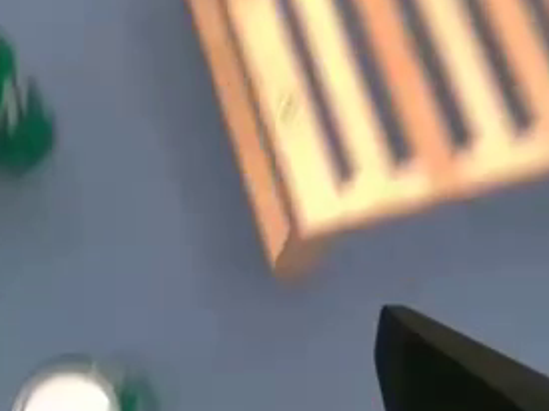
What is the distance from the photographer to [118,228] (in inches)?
17.16

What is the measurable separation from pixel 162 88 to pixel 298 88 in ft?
0.634

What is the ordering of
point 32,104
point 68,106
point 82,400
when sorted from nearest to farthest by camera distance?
point 82,400
point 32,104
point 68,106

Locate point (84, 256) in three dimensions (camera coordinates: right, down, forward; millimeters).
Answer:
(-131, 35, 429)

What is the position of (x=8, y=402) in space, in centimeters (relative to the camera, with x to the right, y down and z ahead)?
(-17.5, 13.0, 39.9)

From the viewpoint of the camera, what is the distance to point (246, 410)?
0.409 m

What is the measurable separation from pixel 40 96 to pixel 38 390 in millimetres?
239

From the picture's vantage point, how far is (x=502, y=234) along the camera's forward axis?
0.450 m

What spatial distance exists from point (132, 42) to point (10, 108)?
0.137 m

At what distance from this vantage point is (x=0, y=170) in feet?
1.428

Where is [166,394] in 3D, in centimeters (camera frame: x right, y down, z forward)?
(-7.0, 12.2, 40.8)

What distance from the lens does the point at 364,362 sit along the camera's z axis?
0.424 m

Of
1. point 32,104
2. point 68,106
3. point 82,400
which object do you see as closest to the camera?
point 82,400

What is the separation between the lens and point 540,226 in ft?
1.483

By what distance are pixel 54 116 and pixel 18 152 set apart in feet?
0.171

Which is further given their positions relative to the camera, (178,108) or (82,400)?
(178,108)

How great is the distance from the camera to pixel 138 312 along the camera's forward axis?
1.383ft

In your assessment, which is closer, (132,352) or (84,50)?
(132,352)

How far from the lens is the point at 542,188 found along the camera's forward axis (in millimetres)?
459

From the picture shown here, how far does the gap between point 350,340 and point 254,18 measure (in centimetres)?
21.9

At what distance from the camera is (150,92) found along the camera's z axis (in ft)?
1.520

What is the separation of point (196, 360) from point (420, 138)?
209 millimetres

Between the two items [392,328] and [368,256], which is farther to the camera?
[368,256]
